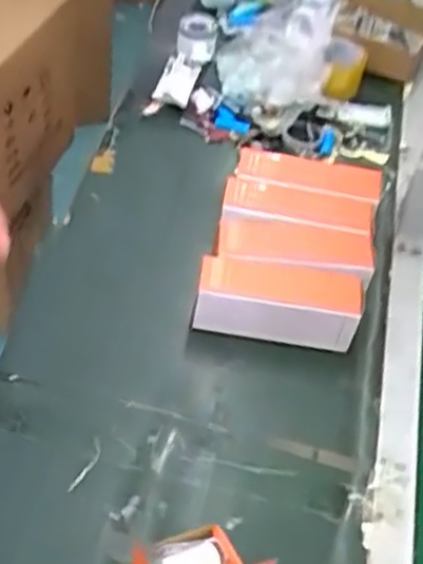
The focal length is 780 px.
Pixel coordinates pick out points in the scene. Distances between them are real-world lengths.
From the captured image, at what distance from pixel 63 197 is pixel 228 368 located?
4.061ft

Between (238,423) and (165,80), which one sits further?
(165,80)

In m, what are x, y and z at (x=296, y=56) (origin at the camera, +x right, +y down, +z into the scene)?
(0.122, -0.327, 1.168)

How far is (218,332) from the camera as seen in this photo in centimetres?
89.4

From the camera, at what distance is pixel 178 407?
2.718ft

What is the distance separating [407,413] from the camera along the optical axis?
805 mm

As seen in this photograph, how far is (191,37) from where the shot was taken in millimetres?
1223

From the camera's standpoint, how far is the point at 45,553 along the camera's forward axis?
68.7cm

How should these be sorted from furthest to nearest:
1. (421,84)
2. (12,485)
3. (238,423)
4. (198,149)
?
(421,84)
(198,149)
(238,423)
(12,485)

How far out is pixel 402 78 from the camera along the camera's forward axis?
126.6 cm

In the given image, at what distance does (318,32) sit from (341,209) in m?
0.33

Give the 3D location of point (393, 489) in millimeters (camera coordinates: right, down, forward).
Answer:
(180, 206, 771)

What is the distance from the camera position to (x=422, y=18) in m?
1.25

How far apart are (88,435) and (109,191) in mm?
456

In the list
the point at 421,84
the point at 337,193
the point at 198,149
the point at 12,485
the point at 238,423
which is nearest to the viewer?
the point at 12,485

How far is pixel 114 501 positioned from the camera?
73.4 centimetres

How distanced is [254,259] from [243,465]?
24.0cm

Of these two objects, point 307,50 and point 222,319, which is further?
point 307,50

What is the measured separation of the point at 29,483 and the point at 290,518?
10.14 inches

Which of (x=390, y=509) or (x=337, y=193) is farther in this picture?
(x=337, y=193)

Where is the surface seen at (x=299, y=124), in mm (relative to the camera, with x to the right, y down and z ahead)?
(127, -230, 1176)

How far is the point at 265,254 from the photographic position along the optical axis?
2.965 ft

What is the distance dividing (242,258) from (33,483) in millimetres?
343
